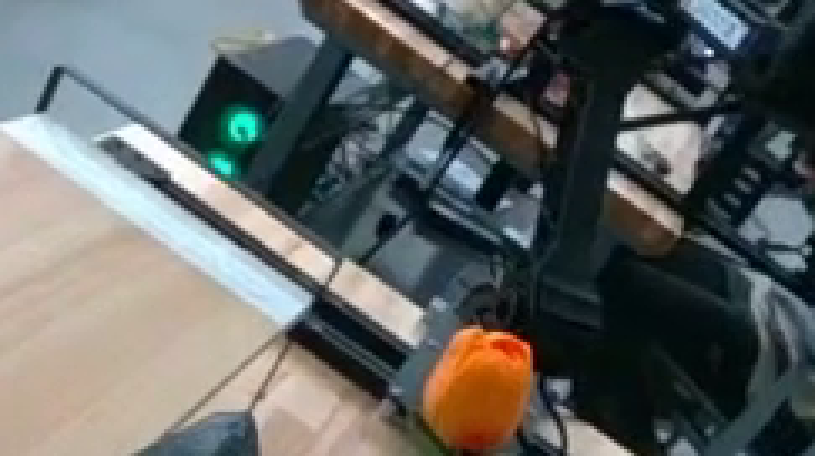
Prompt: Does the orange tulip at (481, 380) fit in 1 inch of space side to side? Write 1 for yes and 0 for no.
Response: 0

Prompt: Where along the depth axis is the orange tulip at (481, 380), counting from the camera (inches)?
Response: Maybe 14.6 inches.

